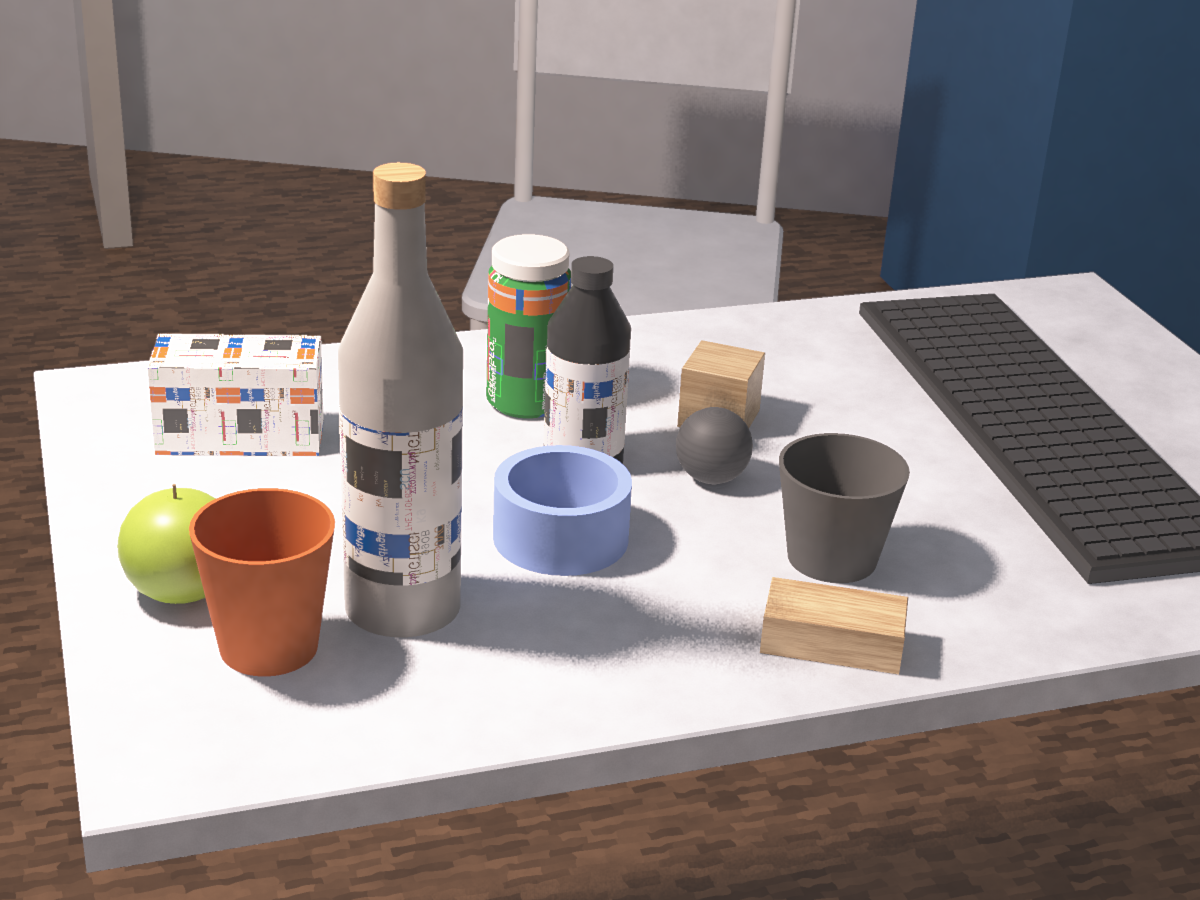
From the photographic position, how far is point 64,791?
7.631 ft

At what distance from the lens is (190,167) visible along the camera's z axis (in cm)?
418.3

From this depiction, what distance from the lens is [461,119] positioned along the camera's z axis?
4.128m

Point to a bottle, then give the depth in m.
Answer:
(401, 430), 1.105 m

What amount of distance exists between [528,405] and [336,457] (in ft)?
0.512

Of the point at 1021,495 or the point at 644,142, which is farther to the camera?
the point at 644,142

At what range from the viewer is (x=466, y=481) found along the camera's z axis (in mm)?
1353

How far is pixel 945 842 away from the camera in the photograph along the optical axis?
232.0 cm

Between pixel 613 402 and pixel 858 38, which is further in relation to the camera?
pixel 858 38

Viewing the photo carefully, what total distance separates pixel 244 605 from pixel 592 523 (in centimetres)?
25.0

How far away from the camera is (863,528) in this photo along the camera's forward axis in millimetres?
1228

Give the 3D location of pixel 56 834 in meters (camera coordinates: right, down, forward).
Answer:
(-0.665, 0.470, 2.257)

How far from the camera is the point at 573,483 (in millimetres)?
1312

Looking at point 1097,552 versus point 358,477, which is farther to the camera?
point 1097,552

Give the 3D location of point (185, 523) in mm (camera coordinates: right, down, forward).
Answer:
(-261, 46, 1164)

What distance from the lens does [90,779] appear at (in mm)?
1047

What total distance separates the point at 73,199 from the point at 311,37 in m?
0.629

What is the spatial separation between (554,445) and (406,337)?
24.5cm
